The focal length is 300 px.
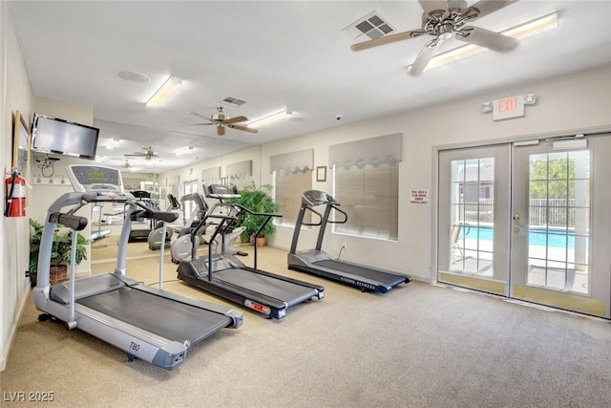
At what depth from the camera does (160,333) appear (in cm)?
246

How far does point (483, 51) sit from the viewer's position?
3.11m

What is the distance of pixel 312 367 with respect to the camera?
2.36m

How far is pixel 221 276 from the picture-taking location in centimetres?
424

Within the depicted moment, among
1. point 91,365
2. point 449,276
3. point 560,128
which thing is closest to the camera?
point 91,365

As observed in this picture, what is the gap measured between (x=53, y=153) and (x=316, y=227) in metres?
4.63

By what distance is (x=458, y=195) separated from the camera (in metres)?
4.57

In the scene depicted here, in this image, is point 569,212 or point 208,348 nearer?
point 208,348

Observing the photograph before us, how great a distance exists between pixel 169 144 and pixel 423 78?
17.5ft

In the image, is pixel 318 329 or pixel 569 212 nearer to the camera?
pixel 318 329

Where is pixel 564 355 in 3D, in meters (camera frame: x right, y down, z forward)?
(2.25, 1.32, 2.60)

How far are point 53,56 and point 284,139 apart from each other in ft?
15.5

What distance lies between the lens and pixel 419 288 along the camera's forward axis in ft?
14.7

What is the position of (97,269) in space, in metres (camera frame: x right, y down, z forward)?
(-3.50, 1.11, 5.04)

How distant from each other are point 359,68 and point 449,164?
85.3 inches

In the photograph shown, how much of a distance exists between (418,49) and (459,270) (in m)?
3.21

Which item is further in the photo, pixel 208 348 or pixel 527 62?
pixel 527 62

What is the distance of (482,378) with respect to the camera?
225cm

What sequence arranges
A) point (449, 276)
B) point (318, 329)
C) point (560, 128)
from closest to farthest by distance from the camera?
point (318, 329)
point (560, 128)
point (449, 276)

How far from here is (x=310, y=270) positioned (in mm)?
4969

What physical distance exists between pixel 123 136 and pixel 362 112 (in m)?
4.68

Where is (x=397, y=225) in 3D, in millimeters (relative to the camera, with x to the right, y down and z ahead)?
(1613, 384, 5234)

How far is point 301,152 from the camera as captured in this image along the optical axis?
696cm
